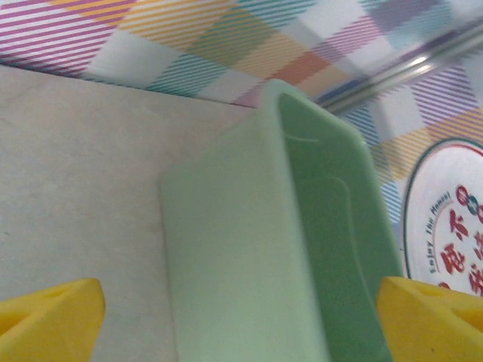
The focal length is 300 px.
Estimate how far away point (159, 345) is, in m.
0.309
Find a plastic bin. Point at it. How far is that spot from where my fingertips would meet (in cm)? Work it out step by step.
Where the fingertips would meet: pixel (239, 294), depth: about 9.3 cm
Plastic bin: pixel (281, 241), depth: about 21.7 cm
Forward = object depth - fingertip depth = 21.7 - 9.3 = 12.4 cm
Right of the fingertips: about 3.1 cm
Down from the fingertips: about 0.8 cm
Distance = sqrt(forward^2 + right^2 + down^2) = sqrt(12.4^2 + 3.1^2 + 0.8^2) = 12.8 cm
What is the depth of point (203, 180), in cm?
30.1
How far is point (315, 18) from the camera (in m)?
0.368
